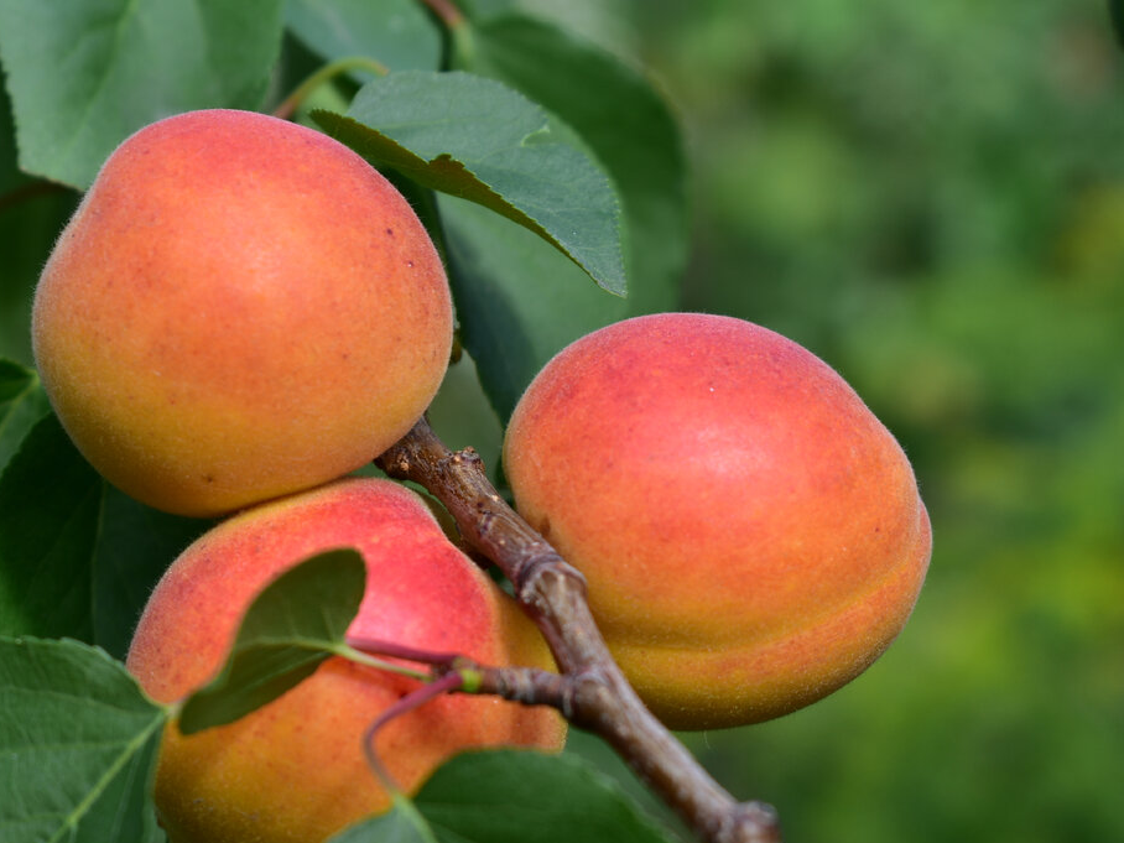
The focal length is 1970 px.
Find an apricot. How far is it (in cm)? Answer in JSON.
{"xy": [324, 718], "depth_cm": 21.3}
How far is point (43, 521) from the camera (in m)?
0.260
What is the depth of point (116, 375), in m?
0.225
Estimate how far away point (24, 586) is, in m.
0.257
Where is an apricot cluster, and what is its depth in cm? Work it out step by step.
Position in the image: (329, 370)
Endpoints: (40, 355), (894, 630)
Size in the image = sqrt((894 - 40)^2 + (630 - 355)^2) = 897 px
Physical size ≈ 10.3 cm
Depth = focal length * physical size / size in the image = 1970 * 10.3 / 897 = 22.6 cm
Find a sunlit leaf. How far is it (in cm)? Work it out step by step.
Position in the image: (282, 638)
Endpoints: (191, 732), (359, 552)
Size in the image = sqrt((359 - 191)^2 + (732 - 552)^2) = 246 px
Physical size ≈ 2.6 cm
Depth = focal length * physical size / size in the image = 1970 * 2.6 / 246 = 20.8 cm
